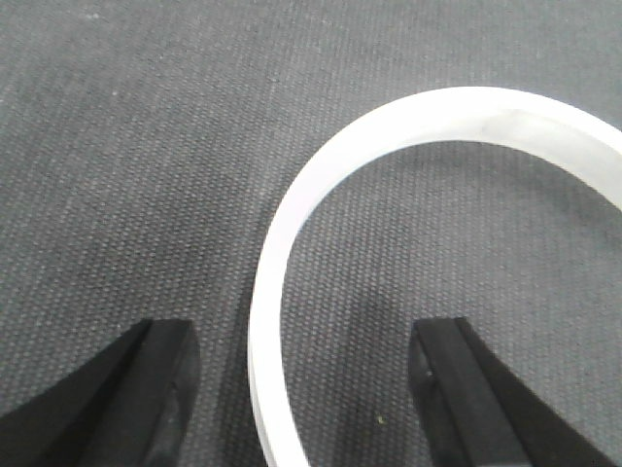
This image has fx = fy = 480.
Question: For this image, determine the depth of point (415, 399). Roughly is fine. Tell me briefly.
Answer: Estimated at 10 cm.

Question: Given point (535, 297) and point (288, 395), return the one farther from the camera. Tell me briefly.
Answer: That would be point (535, 297).

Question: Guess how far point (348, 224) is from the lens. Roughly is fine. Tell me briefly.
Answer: I'd estimate 16 cm.

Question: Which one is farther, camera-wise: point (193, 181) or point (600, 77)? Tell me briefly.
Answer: Point (600, 77) sits farther back.

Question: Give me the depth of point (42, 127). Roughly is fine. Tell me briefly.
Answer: Close to 16 cm.

